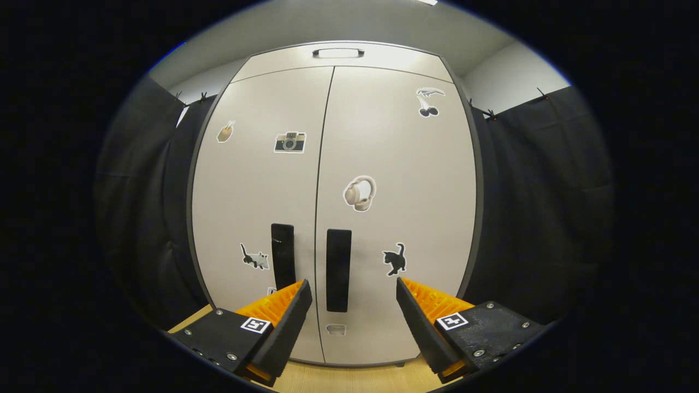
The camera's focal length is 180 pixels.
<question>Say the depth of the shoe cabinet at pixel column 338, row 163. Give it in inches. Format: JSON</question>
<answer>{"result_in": 10.6}</answer>
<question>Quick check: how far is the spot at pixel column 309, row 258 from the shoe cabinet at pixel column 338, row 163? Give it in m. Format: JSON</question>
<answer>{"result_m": 0.180}</answer>
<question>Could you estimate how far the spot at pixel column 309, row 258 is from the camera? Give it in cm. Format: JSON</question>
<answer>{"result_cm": 26.7}</answer>
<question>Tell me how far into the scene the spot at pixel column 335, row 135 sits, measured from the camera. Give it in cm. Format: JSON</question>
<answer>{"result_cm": 26.9}</answer>
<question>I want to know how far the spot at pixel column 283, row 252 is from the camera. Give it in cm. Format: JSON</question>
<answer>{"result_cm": 22.9}</answer>
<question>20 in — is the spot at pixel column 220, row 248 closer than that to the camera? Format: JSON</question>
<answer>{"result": true}</answer>
